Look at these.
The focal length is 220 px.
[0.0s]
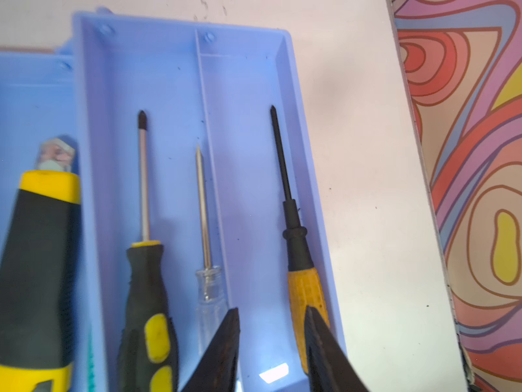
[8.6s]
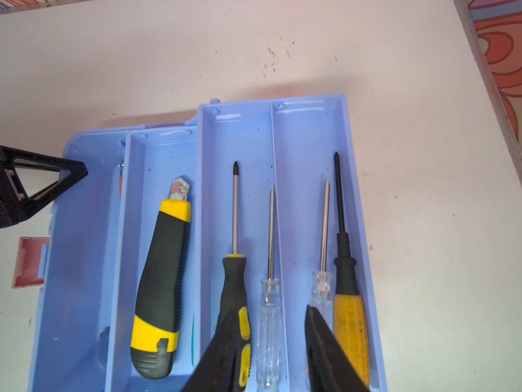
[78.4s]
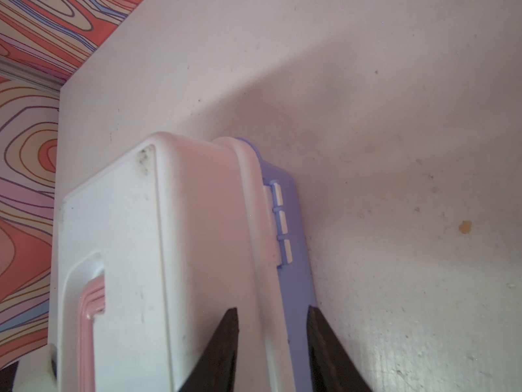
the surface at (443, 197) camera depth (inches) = 5.5
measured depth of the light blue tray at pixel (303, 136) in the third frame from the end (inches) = 5.5
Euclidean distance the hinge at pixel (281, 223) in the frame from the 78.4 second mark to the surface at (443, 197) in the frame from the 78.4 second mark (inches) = 4.2
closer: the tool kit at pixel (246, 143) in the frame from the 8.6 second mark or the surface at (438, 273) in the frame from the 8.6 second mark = tool kit at pixel (246, 143) in the frame from the 8.6 second mark
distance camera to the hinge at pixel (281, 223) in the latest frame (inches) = 6.0
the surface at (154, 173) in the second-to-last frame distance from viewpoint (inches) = 9.3
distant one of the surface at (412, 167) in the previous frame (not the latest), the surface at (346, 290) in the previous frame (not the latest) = surface at (412, 167) in the previous frame (not the latest)
